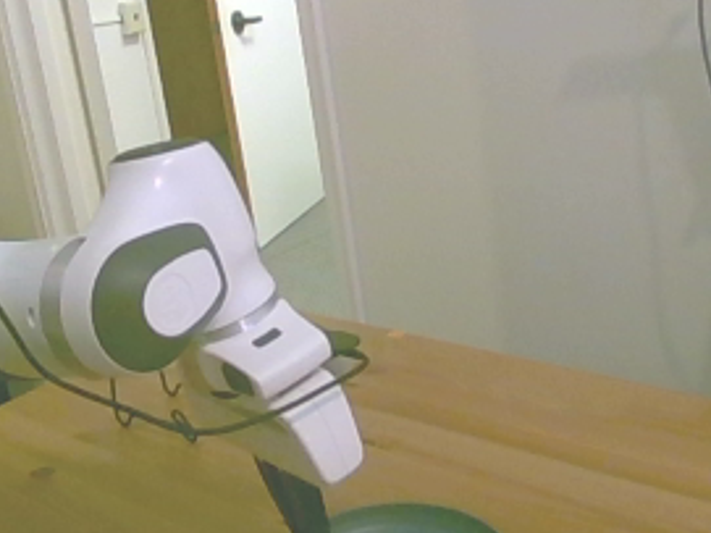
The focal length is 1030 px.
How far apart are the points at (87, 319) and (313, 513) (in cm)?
27.8
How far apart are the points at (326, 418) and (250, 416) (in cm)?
8.5
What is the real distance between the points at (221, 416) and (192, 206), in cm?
20.5
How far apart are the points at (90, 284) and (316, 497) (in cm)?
28.1
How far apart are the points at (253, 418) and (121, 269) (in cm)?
19.1
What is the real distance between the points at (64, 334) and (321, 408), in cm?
18.0
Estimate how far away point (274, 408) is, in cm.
70.3
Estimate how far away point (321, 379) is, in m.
0.717
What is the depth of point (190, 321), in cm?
65.9
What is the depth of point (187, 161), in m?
0.701
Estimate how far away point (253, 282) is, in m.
0.736
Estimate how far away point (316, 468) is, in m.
0.707
